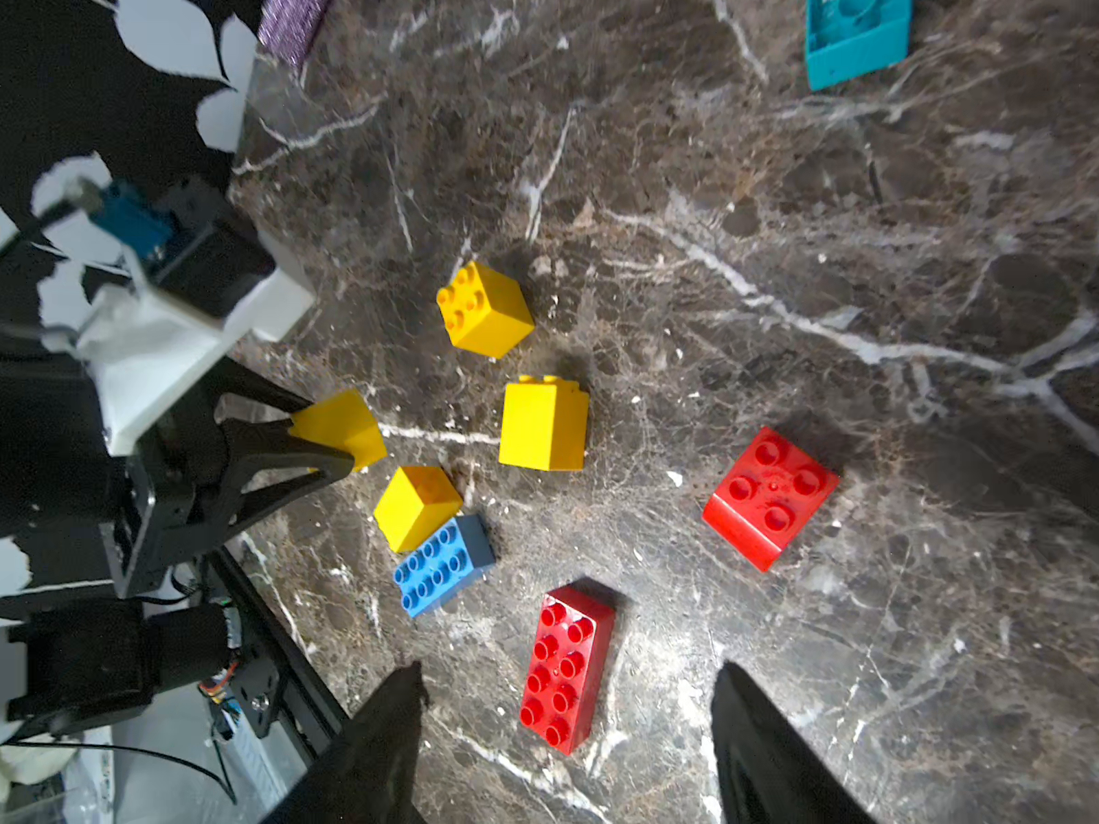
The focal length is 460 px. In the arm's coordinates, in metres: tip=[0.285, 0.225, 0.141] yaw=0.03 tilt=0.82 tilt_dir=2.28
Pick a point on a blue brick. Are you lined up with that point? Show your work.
Blue brick: at (452, 559)
Going straight down, the gripper lands at: (726, 585)
Offset right in the image ~ -0.147 m
Offset up in the image ~ 0.001 m
Image right, in the arm's axes = (cos(yaw), sin(yaw)) = (cos(0.03), sin(0.03)) = (1.000, 0.030)
Image up, in the arm's axes = (-sin(yaw), cos(yaw)) = (-0.030, 1.000)
Move = offset right * image right + offset up * image up = -0.147 * (1.000, 0.030) + 0.001 * (-0.030, 1.000) = (-0.147, -0.003) m
New position = tip + move = (0.285, 0.225) + (-0.147, -0.003) = (0.138, 0.222) m
Length of the move = sqrt((-0.147)**2 + (-0.003)**2) = 0.147 m
Lined up (within 0.02 m)? 0.147 >= 0.02, so no
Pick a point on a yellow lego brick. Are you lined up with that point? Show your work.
Yellow lego brick: at (484, 310)
Going straight down, the gripper lands at: (726, 585)
Offset right in the image ~ -0.106 m
Offset up in the image ~ 0.124 m
Image right, in the arm's axes = (cos(yaw), sin(yaw)) = (cos(0.03), sin(0.03)) = (1.000, 0.030)
Image up, in the arm's axes = (-sin(yaw), cos(yaw)) = (-0.030, 1.000)
Move = offset right * image right + offset up * image up = -0.106 * (1.000, 0.030) + 0.124 * (-0.030, 1.000) = (-0.110, 0.121) m
New position = tip + move = (0.285, 0.225) + (-0.110, 0.121) = (0.175, 0.346) m
Length of the move = sqrt((-0.110)**2 + 0.121**2) = 0.164 m
Lined up (within 0.02 m)? 0.164 >= 0.02, so no
